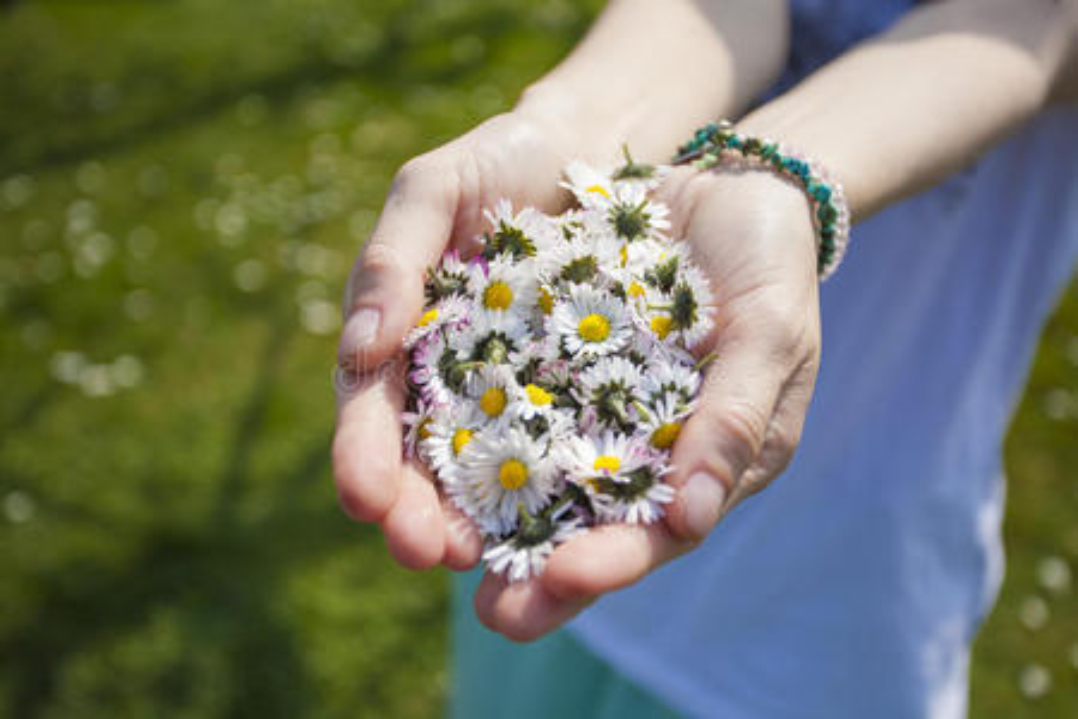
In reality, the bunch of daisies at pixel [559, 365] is 8.3 cm wide.
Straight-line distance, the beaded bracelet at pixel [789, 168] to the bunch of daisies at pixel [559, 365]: 9.0 cm.
